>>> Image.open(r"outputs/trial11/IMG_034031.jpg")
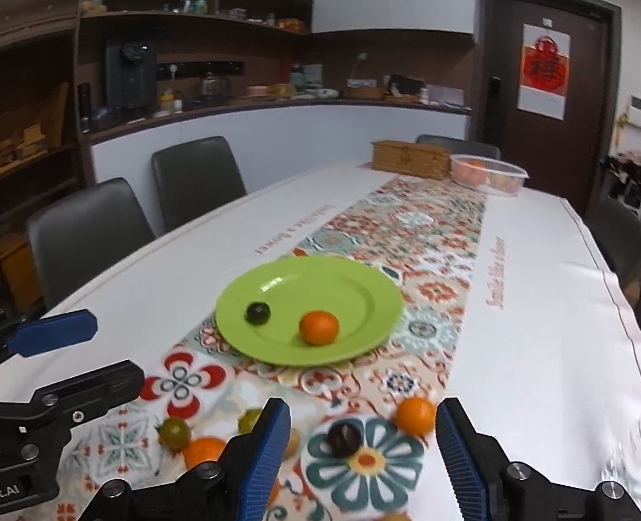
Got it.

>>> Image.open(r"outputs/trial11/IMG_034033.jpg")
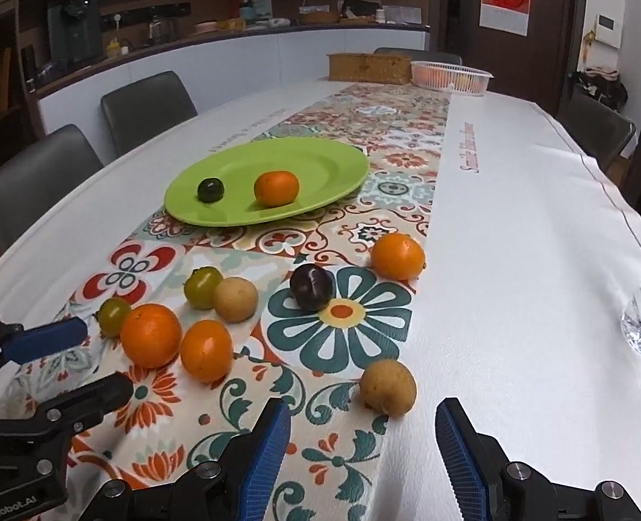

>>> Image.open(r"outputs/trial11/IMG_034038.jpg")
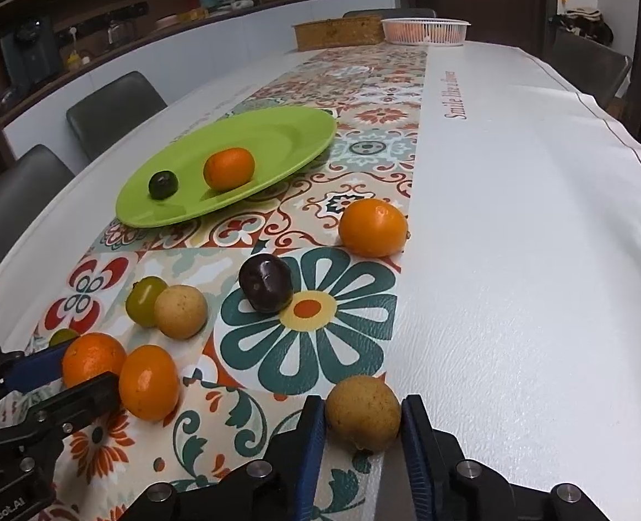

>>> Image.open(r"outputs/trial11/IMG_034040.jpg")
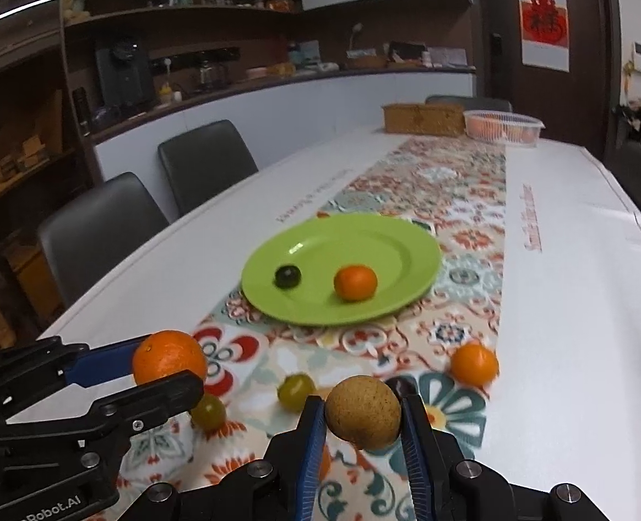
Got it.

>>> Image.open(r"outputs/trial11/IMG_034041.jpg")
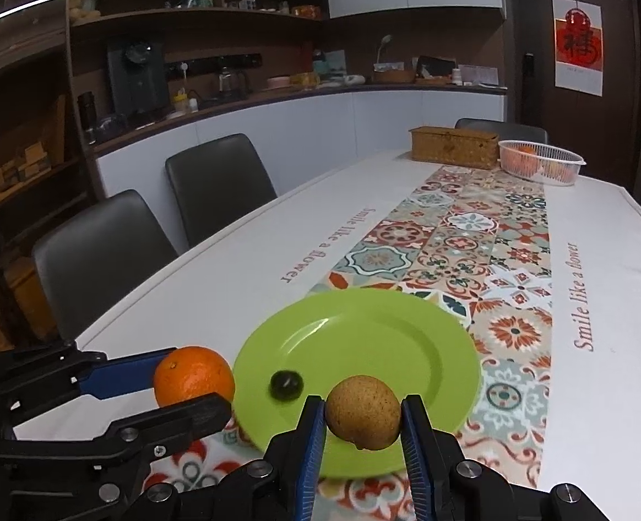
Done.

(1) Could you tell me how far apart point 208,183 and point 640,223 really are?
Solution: Around 1.234 metres
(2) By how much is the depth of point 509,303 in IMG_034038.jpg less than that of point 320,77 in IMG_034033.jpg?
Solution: 0.970 metres
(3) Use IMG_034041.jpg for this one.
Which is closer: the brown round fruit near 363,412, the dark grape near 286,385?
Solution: The brown round fruit
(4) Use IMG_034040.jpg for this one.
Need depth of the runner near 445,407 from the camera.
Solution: Around 0.210 metres
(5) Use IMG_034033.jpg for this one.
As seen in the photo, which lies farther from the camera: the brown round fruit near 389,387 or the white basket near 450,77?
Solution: The white basket
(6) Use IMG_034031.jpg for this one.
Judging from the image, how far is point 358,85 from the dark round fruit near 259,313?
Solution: Around 2.188 metres
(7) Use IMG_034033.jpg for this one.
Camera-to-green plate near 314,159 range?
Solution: Around 0.395 metres
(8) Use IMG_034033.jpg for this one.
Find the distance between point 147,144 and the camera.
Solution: Around 0.625 metres
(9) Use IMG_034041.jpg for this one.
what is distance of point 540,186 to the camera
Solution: Around 0.718 metres
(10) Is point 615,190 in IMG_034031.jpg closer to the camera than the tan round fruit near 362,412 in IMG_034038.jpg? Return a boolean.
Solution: False
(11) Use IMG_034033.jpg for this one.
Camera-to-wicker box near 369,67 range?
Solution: Around 0.951 metres
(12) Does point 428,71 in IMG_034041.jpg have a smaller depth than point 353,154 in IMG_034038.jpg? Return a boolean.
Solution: False
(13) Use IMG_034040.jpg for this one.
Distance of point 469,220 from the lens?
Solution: Around 0.451 metres
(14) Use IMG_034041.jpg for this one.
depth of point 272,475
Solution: Around 0.070 metres
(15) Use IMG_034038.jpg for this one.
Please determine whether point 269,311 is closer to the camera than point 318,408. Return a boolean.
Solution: False
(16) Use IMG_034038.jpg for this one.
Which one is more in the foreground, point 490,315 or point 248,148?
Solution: Point 490,315
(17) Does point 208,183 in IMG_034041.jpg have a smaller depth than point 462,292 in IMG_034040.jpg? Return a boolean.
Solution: False
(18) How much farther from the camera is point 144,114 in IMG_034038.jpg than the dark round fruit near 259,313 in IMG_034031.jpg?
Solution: 0.661 metres
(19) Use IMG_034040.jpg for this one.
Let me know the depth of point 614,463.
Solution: Around 0.132 metres
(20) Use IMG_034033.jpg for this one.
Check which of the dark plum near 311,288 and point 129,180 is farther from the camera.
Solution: Point 129,180
